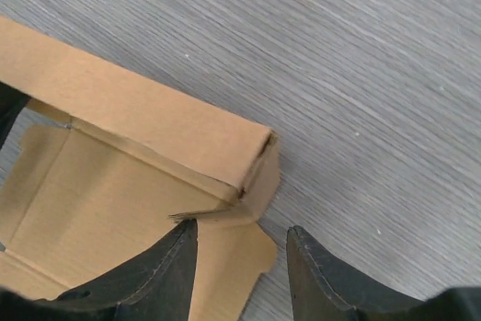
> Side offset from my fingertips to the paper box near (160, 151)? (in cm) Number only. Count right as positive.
-2.6
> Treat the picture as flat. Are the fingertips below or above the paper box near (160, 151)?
below
